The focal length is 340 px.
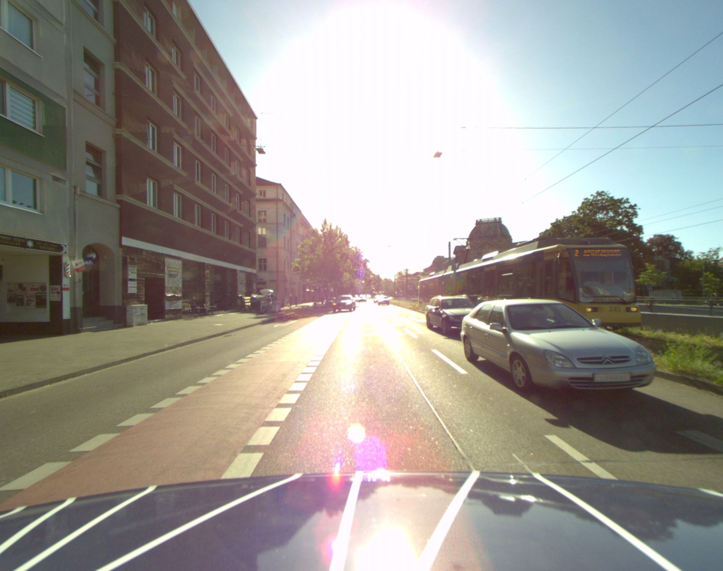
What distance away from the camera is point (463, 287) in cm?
2073

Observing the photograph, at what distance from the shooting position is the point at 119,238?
53.6 feet

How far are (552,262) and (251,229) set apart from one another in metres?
29.6

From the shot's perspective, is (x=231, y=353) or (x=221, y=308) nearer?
(x=231, y=353)

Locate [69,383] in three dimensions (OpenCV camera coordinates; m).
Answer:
(-6.14, 2.08, 7.15)

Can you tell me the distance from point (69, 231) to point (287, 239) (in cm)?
3900

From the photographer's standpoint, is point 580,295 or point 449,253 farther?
point 449,253

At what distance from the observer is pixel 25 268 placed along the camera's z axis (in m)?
13.3

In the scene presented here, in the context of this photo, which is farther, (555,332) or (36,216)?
(36,216)

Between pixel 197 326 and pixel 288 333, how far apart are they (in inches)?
232

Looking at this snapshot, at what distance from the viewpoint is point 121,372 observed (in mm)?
8315

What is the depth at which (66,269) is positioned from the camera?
1331 centimetres

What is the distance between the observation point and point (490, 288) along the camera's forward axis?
16.6 m

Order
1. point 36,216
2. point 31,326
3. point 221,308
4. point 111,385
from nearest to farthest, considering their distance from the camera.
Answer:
1. point 111,385
2. point 36,216
3. point 31,326
4. point 221,308

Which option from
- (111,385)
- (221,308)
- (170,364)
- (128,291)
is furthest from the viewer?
(221,308)

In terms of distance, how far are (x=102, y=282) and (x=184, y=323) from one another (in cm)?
471

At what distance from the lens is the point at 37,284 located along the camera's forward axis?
1331 cm

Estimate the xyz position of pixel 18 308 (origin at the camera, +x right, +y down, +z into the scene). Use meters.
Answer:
(-13.26, 0.92, 13.25)

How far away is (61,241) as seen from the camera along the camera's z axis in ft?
42.9

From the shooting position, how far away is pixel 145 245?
1821 cm

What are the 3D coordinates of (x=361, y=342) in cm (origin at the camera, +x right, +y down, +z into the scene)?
(-1, 208, 1240)

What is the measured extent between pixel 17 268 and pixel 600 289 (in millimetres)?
21986

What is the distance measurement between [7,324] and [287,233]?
40081 mm
